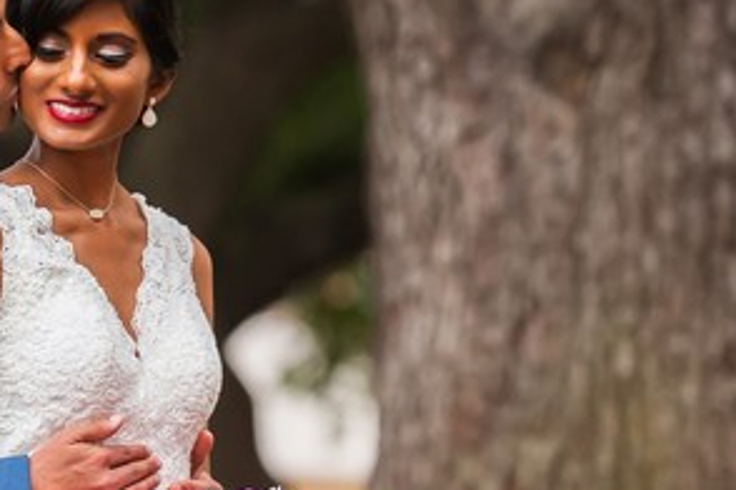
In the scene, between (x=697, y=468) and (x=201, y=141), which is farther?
(x=201, y=141)

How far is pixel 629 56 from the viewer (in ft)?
23.8

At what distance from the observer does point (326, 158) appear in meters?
14.0

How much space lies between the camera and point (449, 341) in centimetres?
736

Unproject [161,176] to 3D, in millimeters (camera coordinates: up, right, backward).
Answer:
(320, -960, -10301)

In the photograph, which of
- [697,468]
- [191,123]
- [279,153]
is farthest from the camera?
[279,153]

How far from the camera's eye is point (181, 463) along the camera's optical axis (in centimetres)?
365

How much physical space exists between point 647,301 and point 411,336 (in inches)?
31.9

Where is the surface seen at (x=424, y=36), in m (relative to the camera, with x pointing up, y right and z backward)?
(0.70, 0.19, -7.47)

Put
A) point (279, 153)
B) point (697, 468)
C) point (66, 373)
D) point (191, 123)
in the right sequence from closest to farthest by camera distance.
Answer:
point (66, 373) → point (697, 468) → point (191, 123) → point (279, 153)

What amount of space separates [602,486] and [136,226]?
3654 millimetres

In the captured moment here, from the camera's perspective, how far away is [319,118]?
13906 mm

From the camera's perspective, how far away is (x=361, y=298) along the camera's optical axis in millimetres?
16473

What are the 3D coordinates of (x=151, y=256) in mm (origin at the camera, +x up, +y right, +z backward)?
(-19, -363, -3712)

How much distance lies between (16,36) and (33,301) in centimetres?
42

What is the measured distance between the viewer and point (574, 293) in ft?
23.8

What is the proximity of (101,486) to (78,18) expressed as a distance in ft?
2.43

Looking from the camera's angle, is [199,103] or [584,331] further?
[199,103]

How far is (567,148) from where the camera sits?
7.28 m

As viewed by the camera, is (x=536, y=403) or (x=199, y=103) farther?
(x=199, y=103)

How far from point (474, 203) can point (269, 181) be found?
6437 millimetres

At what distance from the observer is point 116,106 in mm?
3536

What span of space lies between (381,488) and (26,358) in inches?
166
